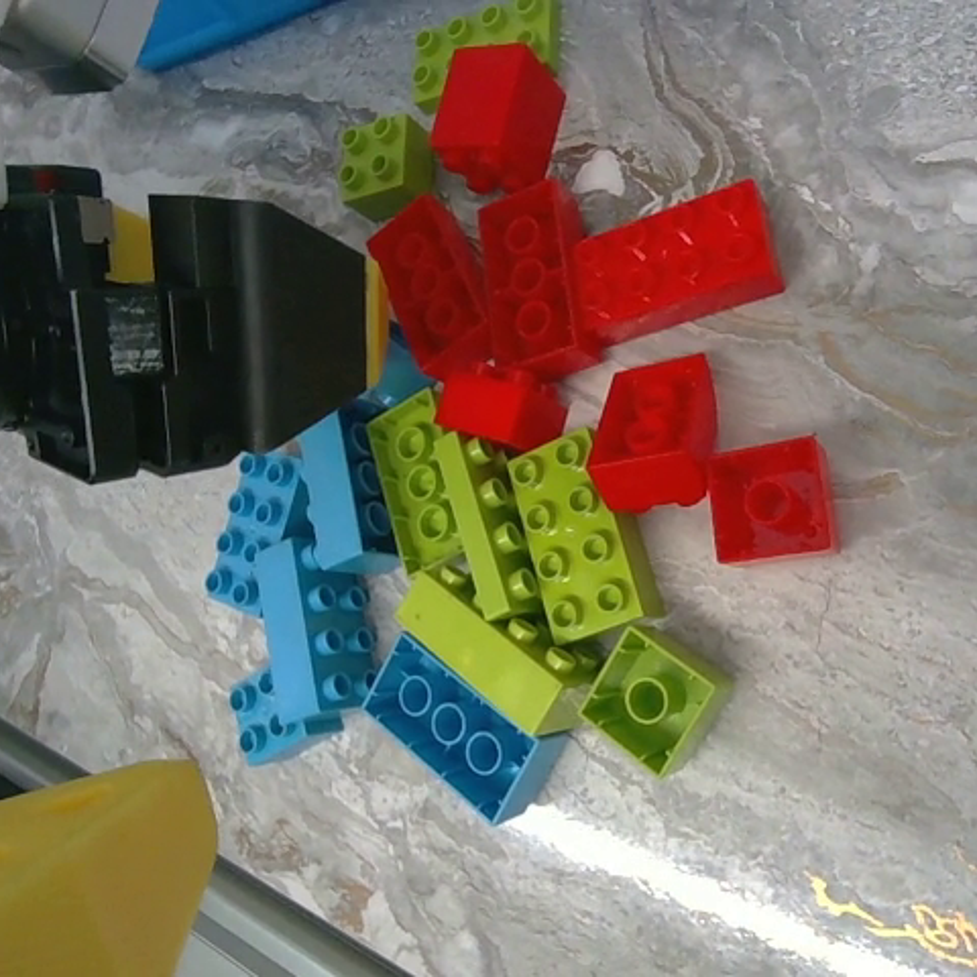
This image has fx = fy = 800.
Width-wise, the lime green lego at 656,701 comes in at 3.4 centimetres.
